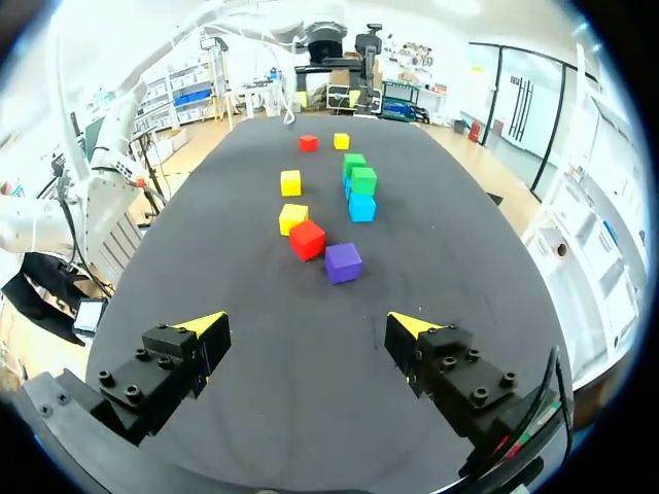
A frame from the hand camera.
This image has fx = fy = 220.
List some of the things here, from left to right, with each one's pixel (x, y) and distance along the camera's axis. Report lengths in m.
1. blue storage bin: [201, 95], 3.221 m
2. yellow cube: [290, 180], 0.325 m
3. yellow cube: [291, 215], 0.264 m
4. red cube: [307, 240], 0.235 m
5. red cube: [308, 143], 0.454 m
6. yellow cube: [342, 140], 0.470 m
7. purple cube: [343, 261], 0.215 m
8. green cube: [351, 161], 0.311 m
9. blue cube: [362, 208], 0.287 m
10. green cube: [363, 181], 0.279 m

